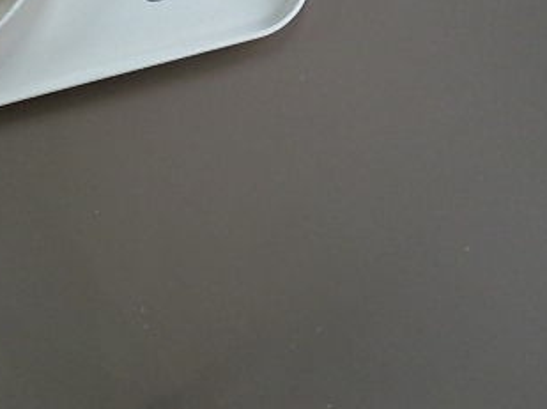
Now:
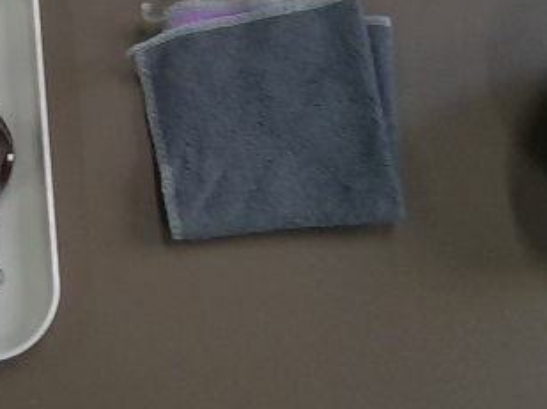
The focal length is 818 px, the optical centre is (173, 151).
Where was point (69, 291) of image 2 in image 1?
out of view
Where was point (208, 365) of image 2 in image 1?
[470, 15]
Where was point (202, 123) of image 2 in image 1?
out of view
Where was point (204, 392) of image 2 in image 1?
[471, 41]
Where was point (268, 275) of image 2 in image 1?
out of view
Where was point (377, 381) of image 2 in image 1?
out of view
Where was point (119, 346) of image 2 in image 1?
[377, 11]
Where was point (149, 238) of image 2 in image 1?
out of view
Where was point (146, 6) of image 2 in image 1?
out of view
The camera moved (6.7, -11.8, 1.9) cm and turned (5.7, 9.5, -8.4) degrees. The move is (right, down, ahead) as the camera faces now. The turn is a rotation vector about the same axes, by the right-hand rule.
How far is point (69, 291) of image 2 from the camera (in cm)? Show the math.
In image 1: out of view, so can't triangulate
Depth ≈ 42.3 cm
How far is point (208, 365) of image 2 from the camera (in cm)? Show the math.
In image 1: (470, 15)
Lens distortion: small
With the camera's turn undone = (470, 15) rotated by (-5.7, -9.5, 8.4) degrees = (332, 134)
Parallax in y = 134 - 365 = -231 px
Pixels from centre = 134 - 151 = -17 px
Depth = (focal length × move down - pixels from centre × move ahead) / parallax = (818 × (-11.8) - (-17) × 1.9) / (-231) = (-9652.4 - (-32.3)) / (-231) = -9620.1 / (-231) = 41.6 cm
